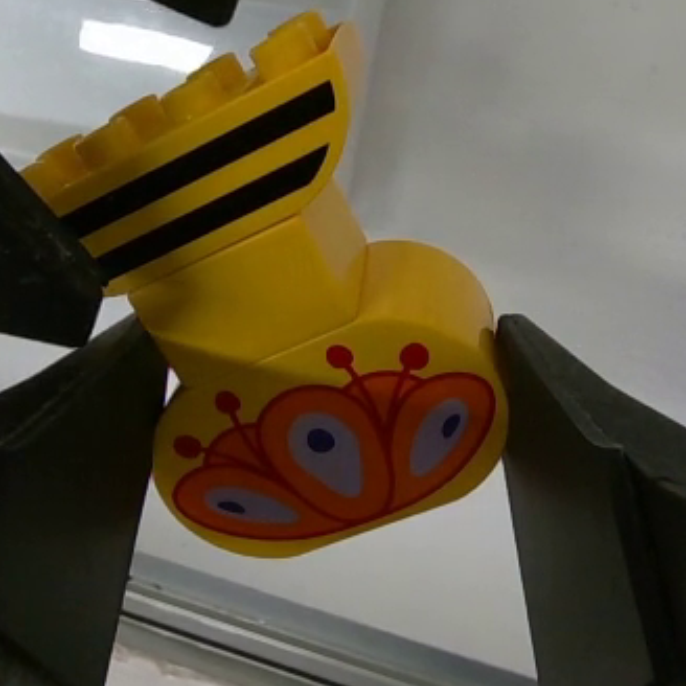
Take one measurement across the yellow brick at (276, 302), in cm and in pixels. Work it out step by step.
Physical span ≈ 8.0 cm
Edge pixels: (170, 91), (388, 524)
Span in pixels = √((388 - 170)² + (524 - 91)²) = 485 px
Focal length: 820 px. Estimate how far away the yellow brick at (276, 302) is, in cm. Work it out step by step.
Distance = focal length · physical span / span in pixels = 820 · 8.0 / 485 = 13.5 cm
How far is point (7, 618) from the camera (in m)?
0.083
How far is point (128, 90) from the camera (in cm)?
34.9
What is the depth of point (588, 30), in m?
0.305
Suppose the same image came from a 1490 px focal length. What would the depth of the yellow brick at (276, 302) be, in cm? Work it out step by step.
Distance = focal length · physical span / span in pixels = 1490 · 8.0 / 485 = 24.6 cm
